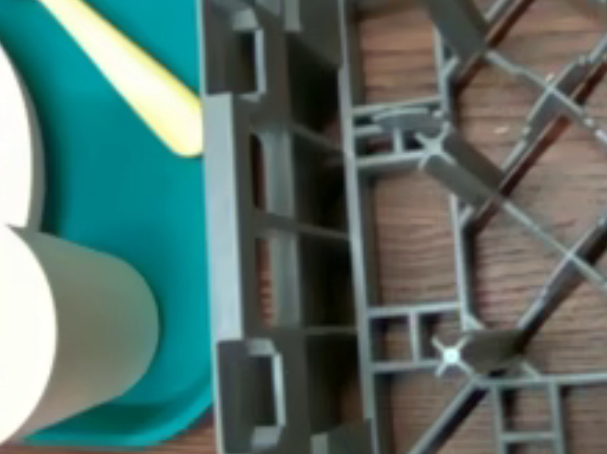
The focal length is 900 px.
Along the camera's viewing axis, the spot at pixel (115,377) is 32.3 centimeters out.
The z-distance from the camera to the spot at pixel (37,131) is 37.0 centimeters.
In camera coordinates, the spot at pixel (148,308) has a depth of 34.7 centimeters.
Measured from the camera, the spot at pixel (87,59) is 37.9 centimeters away.
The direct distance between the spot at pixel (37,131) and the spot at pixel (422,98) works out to 16.0 centimeters.
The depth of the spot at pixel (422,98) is 31.1 centimeters.
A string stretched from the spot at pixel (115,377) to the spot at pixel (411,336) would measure 10.6 centimeters.
